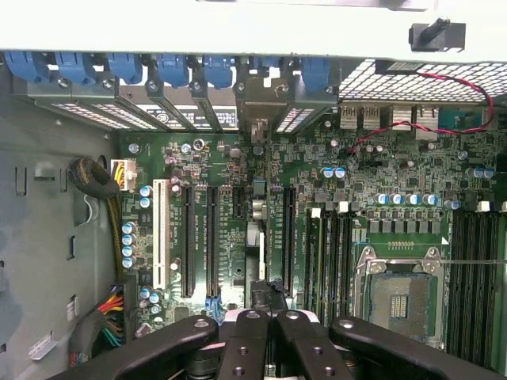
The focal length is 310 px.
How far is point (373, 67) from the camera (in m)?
0.153
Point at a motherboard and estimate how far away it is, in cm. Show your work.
Location: (345, 223)
Edge pixels: (122, 217), (498, 239)
Span in the image = sqrt((498 - 122)**2 + (239 - 217)**2) = 377 px
Actual span ~ 31.2 cm
Distance = focal length * actual span / span in the image = 310 * 31.2 / 377 = 25.7 cm
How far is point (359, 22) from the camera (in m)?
0.103
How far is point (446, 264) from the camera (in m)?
0.262
